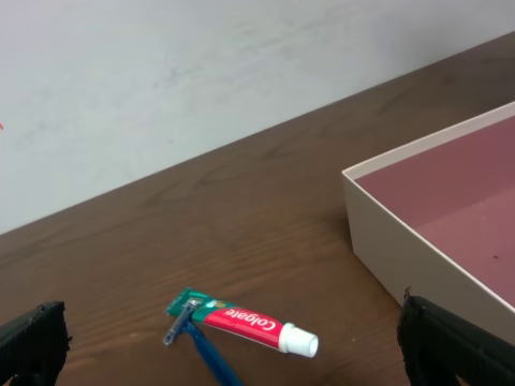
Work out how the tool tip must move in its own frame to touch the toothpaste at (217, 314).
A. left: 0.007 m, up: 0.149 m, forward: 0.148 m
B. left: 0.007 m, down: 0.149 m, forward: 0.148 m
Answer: B
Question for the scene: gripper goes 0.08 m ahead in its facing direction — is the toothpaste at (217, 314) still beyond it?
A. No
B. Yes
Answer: B
